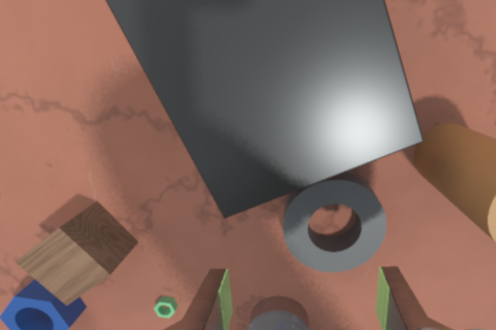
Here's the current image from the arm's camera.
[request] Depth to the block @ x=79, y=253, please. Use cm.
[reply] 18.2 cm
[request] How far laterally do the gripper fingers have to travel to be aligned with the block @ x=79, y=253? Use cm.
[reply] left by 12.2 cm
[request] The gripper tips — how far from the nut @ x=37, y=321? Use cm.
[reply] 21.1 cm
